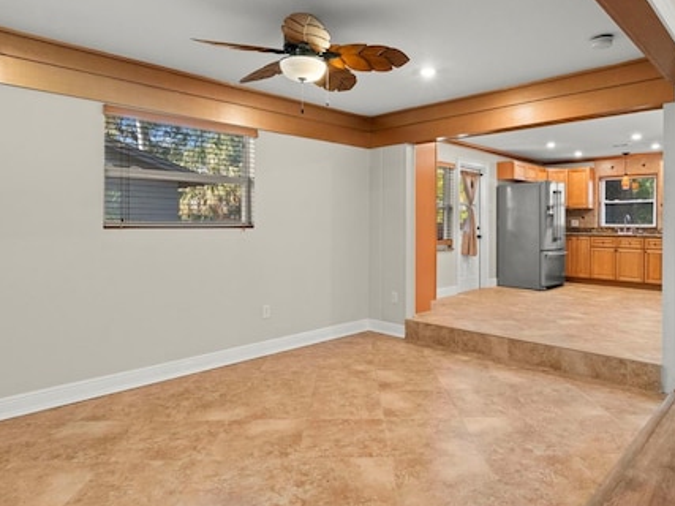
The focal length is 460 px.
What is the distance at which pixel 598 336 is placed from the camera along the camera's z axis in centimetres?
441

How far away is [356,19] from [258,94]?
6.09 feet

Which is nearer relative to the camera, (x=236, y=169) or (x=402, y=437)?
(x=402, y=437)

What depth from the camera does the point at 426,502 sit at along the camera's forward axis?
222 cm

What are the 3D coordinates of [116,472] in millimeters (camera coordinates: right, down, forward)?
(-1154, 1142, 2593)

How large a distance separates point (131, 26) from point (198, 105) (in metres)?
1.08

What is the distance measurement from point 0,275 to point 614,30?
14.3ft

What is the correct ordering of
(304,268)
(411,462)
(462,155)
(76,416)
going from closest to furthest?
1. (411,462)
2. (76,416)
3. (304,268)
4. (462,155)

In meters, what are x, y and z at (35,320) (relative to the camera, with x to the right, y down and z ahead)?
(-2.10, 0.46, 3.41)

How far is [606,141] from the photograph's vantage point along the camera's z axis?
660cm

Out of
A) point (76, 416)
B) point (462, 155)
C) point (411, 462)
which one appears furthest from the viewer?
point (462, 155)

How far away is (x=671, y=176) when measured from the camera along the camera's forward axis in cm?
326

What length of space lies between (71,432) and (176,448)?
0.77 m

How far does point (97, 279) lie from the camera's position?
3.67 m

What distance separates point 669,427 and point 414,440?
5.22ft

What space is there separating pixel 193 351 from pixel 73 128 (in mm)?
2045

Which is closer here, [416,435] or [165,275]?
[416,435]

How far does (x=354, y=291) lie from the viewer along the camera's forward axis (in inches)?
217

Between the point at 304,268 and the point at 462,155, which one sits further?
the point at 462,155

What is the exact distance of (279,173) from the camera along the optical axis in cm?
472

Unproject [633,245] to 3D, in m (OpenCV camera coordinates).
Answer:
(5.09, -0.13, 7.63)

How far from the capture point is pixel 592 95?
3657 millimetres

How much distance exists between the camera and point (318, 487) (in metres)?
2.37
